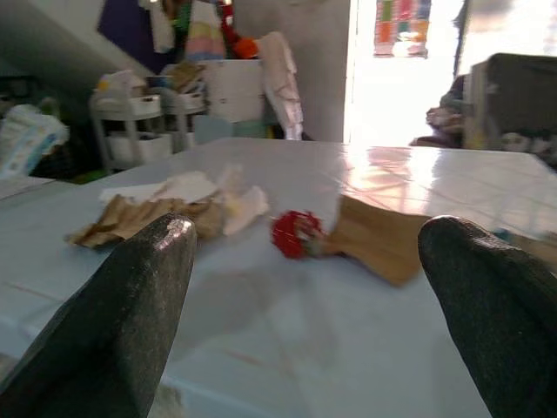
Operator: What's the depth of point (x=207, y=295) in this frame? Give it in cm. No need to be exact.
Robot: 29 cm
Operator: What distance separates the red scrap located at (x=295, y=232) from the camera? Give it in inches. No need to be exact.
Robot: 13 in
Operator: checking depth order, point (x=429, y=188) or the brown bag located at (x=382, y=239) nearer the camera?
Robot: the brown bag located at (x=382, y=239)
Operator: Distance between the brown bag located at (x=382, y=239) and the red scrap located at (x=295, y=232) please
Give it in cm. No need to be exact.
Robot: 9 cm
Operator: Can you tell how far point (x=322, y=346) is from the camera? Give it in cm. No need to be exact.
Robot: 24 cm
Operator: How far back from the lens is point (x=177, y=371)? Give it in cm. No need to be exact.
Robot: 22 cm
